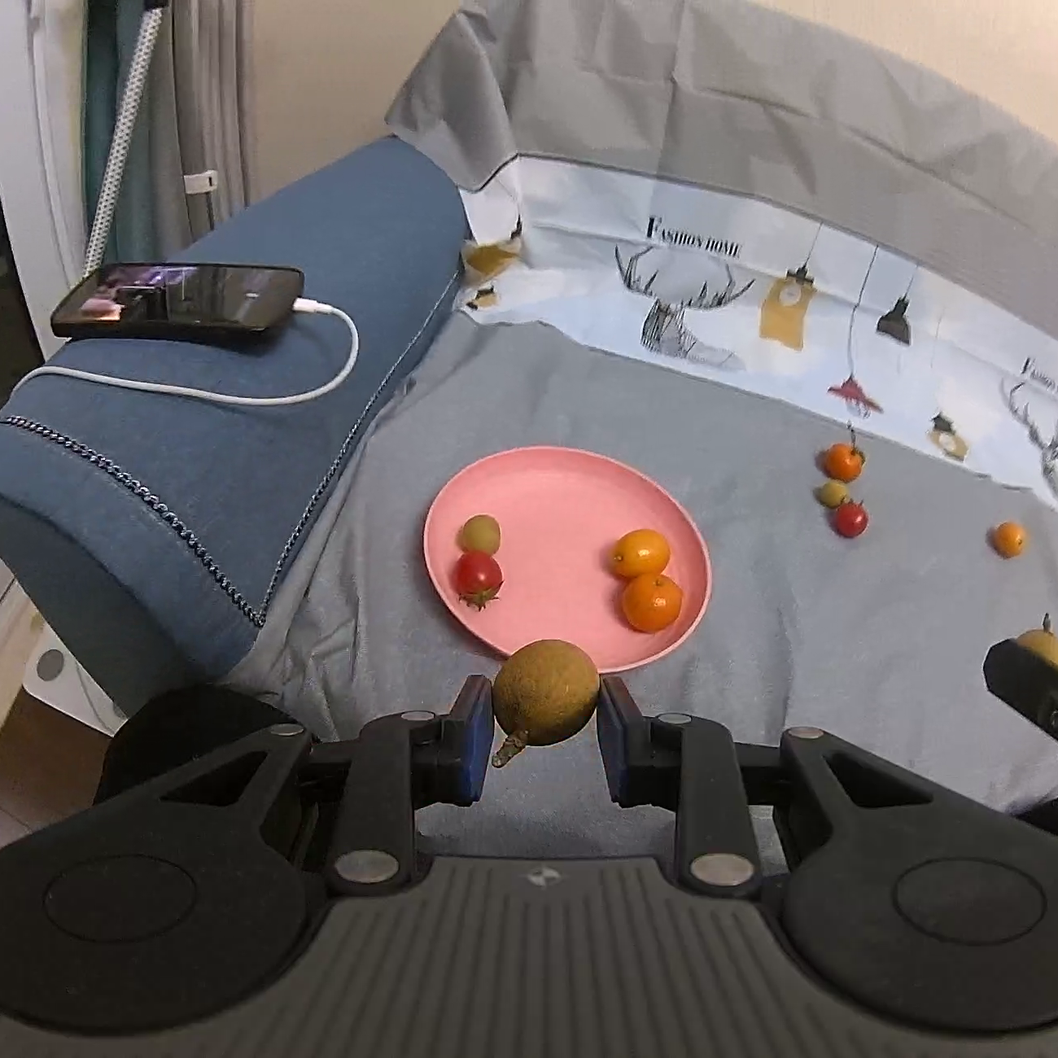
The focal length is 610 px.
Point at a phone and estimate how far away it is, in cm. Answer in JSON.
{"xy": [190, 303], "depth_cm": 29.0}
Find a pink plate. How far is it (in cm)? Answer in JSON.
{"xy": [561, 504], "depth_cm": 45.7}
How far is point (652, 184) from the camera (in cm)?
63.5
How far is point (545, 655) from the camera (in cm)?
13.7
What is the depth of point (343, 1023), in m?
0.037
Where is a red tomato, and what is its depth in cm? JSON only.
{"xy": [480, 578], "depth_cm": 37.9}
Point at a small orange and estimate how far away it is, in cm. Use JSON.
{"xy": [643, 553], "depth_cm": 40.8}
